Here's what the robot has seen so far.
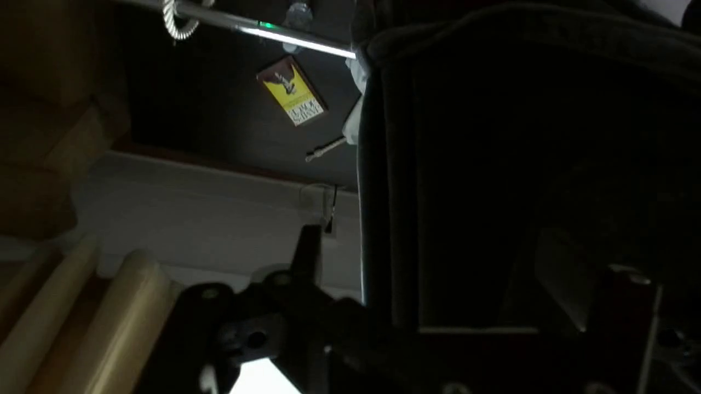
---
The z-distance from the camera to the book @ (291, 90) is 108.3 centimeters.
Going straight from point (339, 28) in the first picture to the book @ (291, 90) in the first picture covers 21.5 centimeters.
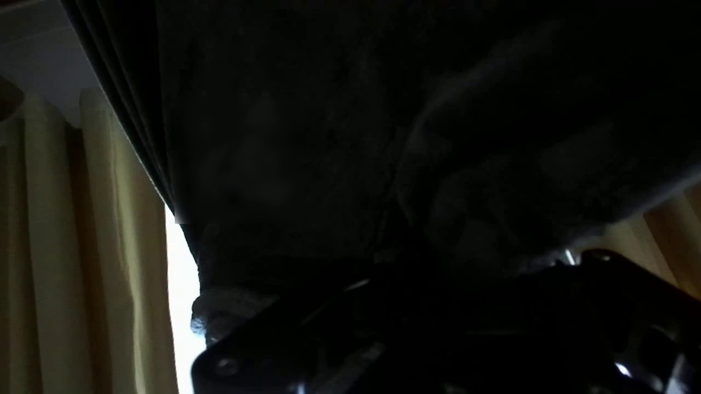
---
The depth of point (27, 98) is 109.8 centimeters.
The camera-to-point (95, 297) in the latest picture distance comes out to 96.0 centimeters.
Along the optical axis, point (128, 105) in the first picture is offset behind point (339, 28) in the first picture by 16.6 centimeters.
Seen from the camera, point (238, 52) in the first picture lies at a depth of 102.1 centimeters.
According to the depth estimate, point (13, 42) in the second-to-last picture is 95.8 centimeters from the camera.
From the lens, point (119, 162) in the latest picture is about 106.5 centimeters away.
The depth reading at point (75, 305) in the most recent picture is 93.5 centimeters.
